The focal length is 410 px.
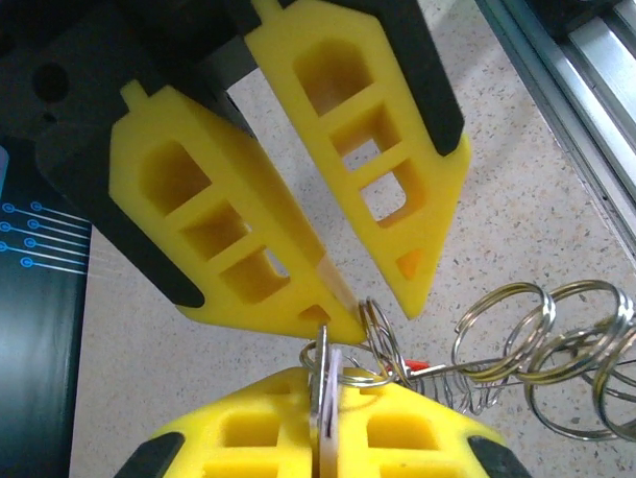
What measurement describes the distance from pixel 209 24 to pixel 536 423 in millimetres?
278

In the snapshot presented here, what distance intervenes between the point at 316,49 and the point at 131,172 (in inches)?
1.46

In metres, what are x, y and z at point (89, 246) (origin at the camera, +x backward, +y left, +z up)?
(-0.755, 0.428, -0.015)

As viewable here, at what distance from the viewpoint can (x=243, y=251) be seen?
7.6cm

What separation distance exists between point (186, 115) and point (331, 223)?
331mm

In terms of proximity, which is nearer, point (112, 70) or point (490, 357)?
point (112, 70)

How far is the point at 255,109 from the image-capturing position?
531mm

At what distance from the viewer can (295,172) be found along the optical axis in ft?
1.473

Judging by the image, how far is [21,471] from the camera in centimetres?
54.2

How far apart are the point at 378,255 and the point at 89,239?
0.813 metres

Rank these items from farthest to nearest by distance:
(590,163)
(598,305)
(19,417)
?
1. (19,417)
2. (590,163)
3. (598,305)

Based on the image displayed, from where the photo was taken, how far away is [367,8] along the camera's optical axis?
0.062 meters

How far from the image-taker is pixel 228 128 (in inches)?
3.55

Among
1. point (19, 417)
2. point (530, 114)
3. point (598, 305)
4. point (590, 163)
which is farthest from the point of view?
point (19, 417)

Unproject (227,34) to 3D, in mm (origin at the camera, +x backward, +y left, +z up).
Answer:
(-93, 21, 47)

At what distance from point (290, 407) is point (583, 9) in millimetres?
356

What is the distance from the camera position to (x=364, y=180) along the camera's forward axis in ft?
0.239

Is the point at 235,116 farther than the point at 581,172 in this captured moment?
No

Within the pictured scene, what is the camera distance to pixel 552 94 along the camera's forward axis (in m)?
0.304

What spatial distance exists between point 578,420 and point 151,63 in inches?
11.16

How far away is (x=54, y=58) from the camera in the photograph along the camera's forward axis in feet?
0.213

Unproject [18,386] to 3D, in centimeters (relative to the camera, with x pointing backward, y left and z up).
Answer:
(-58.0, 43.4, -21.3)

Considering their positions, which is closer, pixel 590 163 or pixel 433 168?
pixel 433 168
